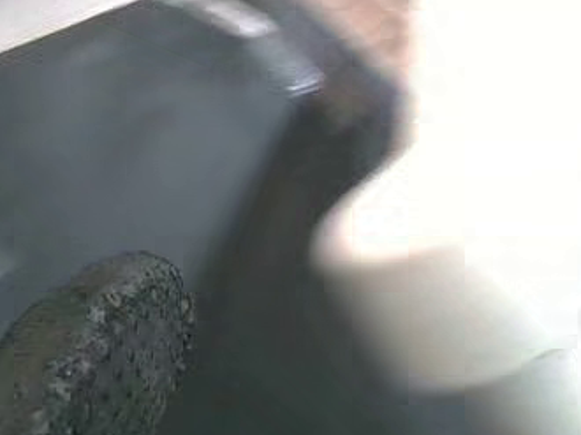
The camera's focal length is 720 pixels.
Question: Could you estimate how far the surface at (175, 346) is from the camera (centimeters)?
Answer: The depth is 9.7 cm.

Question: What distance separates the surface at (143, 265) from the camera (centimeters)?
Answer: Somewhere near 9.2 cm.

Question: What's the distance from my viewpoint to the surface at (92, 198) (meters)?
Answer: Looks like 0.290 m.

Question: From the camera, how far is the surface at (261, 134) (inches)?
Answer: Looks like 17.3 in.

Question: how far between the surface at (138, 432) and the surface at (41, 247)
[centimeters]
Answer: Looks like 18.3 cm.

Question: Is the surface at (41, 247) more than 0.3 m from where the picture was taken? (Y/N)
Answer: N.

